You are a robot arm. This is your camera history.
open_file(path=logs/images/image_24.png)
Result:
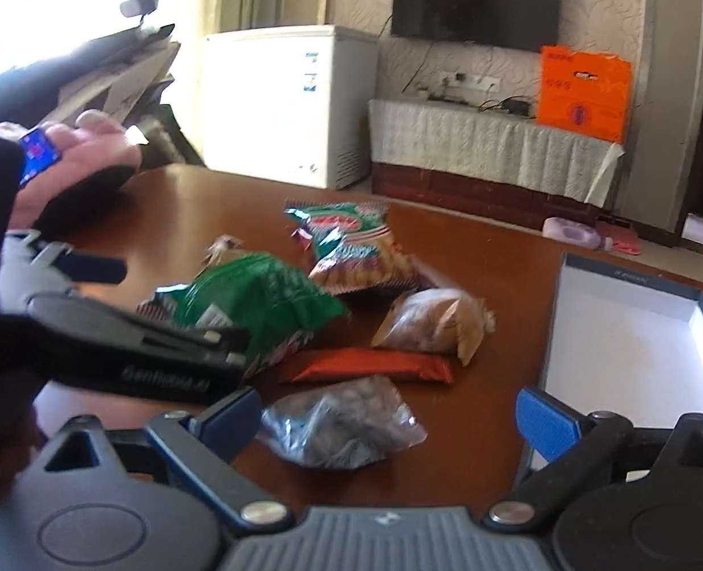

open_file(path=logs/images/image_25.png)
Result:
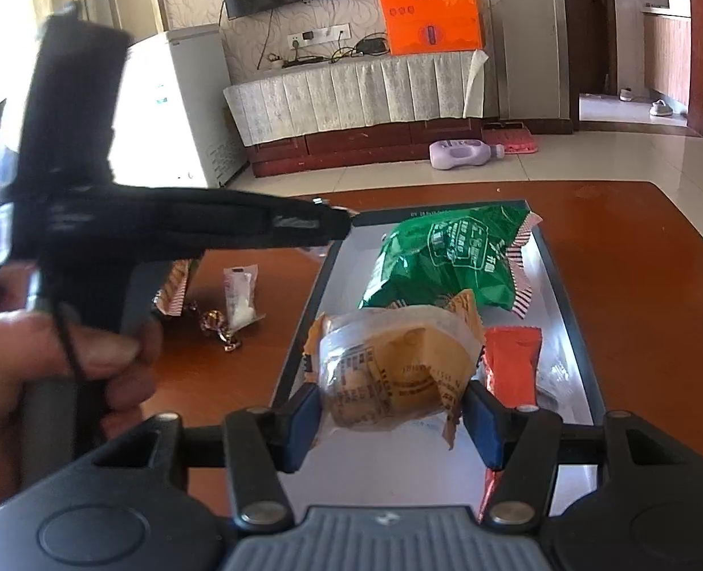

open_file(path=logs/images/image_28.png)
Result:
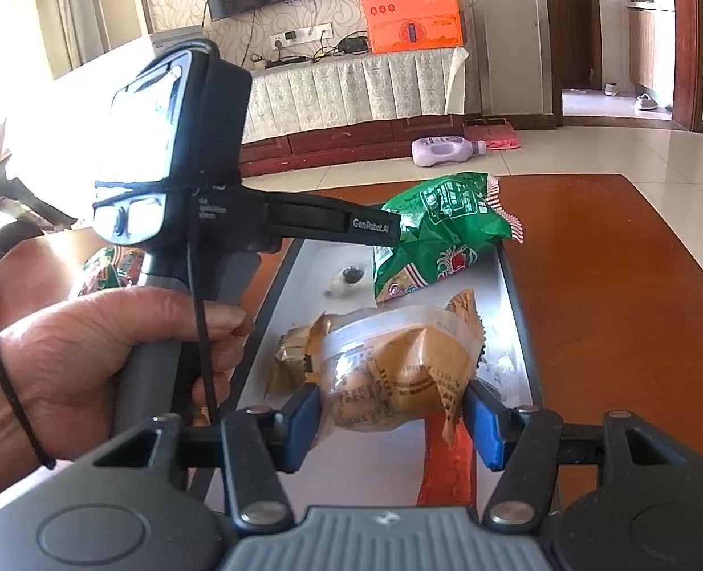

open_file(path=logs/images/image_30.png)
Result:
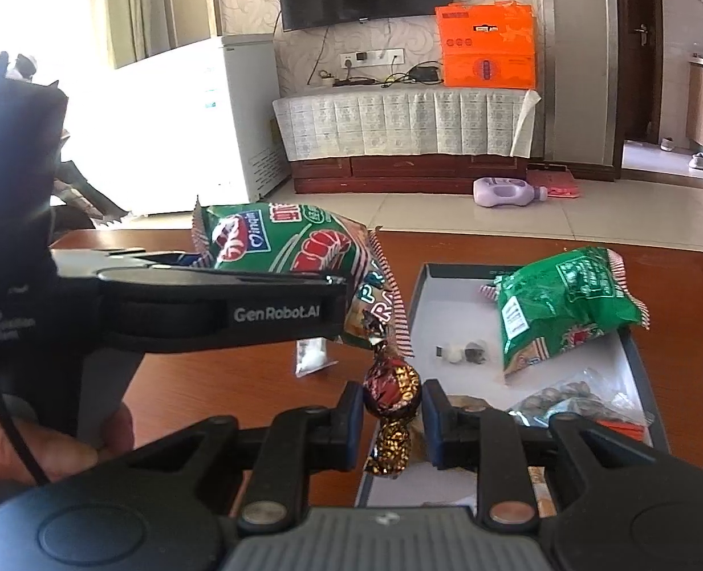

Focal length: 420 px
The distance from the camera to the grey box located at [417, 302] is 35.1 centimetres.
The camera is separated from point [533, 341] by 28.4 centimetres.
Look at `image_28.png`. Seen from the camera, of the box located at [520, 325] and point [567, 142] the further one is point [567, 142].
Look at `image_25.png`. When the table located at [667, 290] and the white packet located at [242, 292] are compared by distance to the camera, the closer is the table.
